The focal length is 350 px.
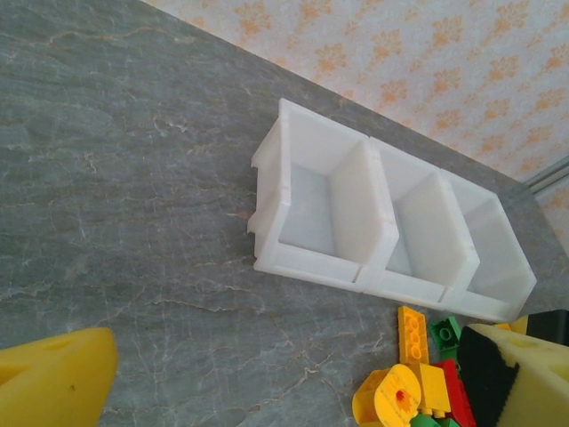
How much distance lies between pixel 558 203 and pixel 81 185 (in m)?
0.968

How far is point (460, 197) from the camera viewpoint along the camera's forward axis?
0.518m

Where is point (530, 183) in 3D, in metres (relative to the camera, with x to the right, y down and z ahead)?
(0.613, -0.075, 0.849)

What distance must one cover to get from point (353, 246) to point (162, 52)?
34.0cm

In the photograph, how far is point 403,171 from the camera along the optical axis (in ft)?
1.510

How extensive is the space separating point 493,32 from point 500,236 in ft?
1.111

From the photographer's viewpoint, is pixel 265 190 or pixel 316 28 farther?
pixel 316 28

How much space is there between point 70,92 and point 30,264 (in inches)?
7.35

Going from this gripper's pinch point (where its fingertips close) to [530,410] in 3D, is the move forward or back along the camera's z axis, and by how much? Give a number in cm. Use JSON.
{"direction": "back", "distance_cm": 2.6}

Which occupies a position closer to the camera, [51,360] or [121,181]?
[51,360]

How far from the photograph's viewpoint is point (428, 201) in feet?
1.494

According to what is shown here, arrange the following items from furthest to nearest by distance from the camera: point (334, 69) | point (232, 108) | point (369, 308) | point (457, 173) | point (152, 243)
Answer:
point (457, 173)
point (334, 69)
point (232, 108)
point (369, 308)
point (152, 243)

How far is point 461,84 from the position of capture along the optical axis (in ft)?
2.091

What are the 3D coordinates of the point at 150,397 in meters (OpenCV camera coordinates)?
(-0.091, 0.128, 0.244)

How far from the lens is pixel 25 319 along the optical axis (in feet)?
0.763

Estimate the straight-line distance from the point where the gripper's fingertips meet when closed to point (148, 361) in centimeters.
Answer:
20.2

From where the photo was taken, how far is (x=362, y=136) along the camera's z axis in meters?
0.414

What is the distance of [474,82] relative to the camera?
635mm

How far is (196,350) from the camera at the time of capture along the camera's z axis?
275 millimetres

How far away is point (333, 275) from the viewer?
0.337 metres

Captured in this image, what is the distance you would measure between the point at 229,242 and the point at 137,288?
0.097 metres

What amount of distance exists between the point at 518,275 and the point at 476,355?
0.451 meters

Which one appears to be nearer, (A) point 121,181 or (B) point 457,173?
(A) point 121,181

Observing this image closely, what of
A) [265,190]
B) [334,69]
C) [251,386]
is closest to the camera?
[251,386]

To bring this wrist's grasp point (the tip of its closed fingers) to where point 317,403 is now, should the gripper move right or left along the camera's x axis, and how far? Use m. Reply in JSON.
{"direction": "right", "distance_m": 0.031}

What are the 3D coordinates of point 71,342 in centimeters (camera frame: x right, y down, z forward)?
(-4.9, 3.0, 8.1)

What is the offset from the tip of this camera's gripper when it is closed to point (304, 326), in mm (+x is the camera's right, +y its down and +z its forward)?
(22, 72, 239)
